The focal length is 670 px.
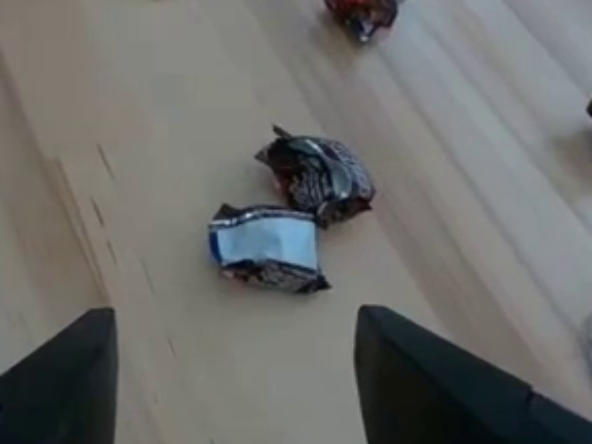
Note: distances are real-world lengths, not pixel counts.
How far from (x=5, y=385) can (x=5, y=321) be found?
13.7cm

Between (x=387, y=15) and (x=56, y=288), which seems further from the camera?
(x=387, y=15)

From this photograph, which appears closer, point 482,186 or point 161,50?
point 161,50

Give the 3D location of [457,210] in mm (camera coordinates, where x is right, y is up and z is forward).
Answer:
(62, 5, 284)

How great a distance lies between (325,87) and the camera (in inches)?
11.59

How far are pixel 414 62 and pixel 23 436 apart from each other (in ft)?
0.943

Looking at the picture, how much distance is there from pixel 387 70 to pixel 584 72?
109 millimetres

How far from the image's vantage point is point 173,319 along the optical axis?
0.217 m

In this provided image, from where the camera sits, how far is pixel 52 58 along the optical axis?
0.252m

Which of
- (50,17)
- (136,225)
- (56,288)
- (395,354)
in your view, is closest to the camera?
(395,354)

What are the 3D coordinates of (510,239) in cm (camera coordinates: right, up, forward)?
(8.2, -0.7, 28.6)

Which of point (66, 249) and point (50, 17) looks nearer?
point (66, 249)

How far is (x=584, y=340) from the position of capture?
0.273 meters

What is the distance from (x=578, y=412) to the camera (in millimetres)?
257

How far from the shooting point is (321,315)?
0.238 metres

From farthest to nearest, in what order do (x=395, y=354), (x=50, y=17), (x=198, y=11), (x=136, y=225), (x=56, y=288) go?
(x=198, y=11) → (x=50, y=17) → (x=136, y=225) → (x=56, y=288) → (x=395, y=354)

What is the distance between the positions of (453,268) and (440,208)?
0.026 m

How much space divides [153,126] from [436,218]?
117 mm

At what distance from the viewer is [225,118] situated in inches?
10.50

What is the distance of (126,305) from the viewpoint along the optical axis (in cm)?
21.3

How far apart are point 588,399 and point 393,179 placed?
0.341 feet

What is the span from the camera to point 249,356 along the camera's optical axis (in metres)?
0.221

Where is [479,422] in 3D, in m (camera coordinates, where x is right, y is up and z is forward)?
(0.018, -0.020, 0.072)
